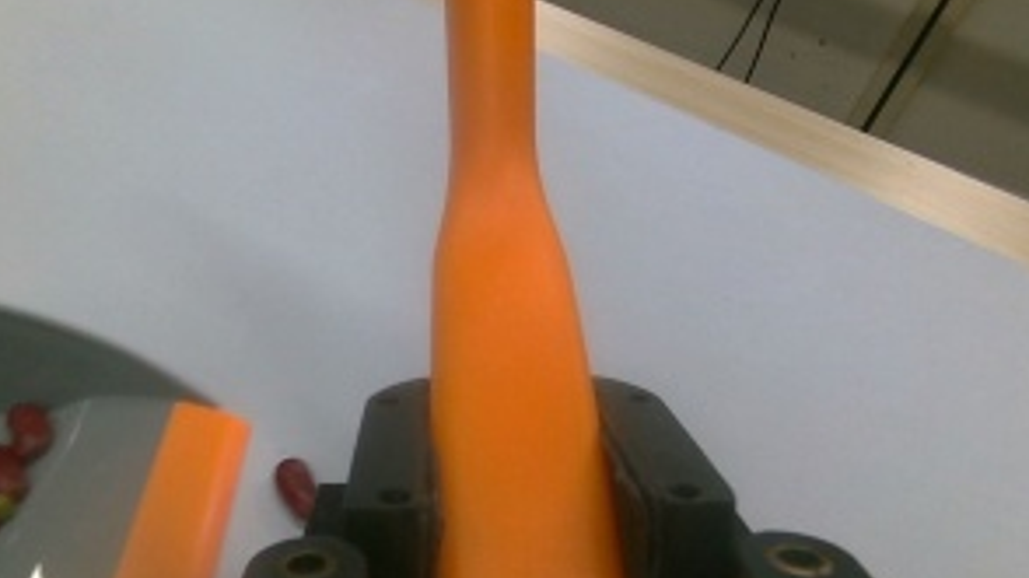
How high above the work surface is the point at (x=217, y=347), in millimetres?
The point at (x=217, y=347) is 0 mm above the work surface.
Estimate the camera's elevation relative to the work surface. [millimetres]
The camera is 142 mm above the work surface.
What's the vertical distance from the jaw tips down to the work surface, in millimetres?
The fingertips are 54 mm off the work surface.
